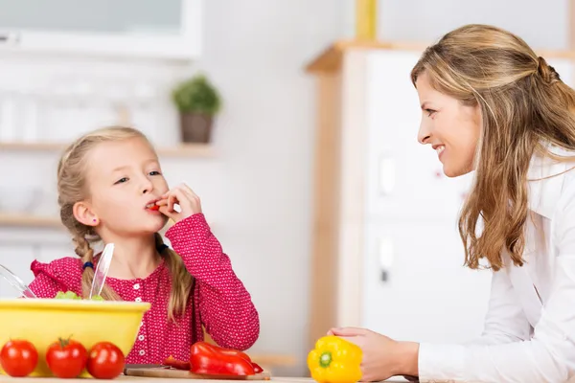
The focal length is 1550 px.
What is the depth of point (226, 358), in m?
2.410
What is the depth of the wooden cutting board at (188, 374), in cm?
238.7
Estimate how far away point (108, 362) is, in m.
2.268
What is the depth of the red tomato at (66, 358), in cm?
225.5
